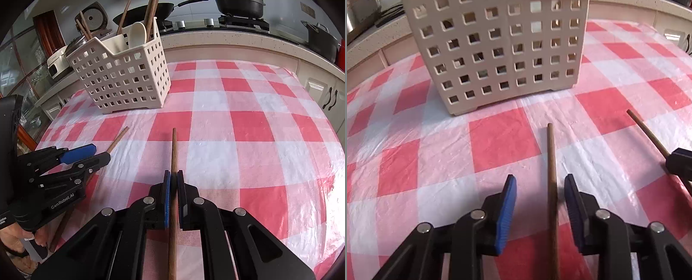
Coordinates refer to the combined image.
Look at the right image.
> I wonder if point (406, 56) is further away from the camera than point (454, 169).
yes
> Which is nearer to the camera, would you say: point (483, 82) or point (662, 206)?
point (662, 206)
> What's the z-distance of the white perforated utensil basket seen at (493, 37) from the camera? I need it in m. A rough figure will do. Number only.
0.13
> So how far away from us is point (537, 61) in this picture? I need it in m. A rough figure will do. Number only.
0.16
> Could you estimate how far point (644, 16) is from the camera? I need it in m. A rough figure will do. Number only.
0.34
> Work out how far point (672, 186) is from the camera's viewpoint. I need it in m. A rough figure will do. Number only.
0.11
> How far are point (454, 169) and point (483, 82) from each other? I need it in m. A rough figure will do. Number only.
0.08
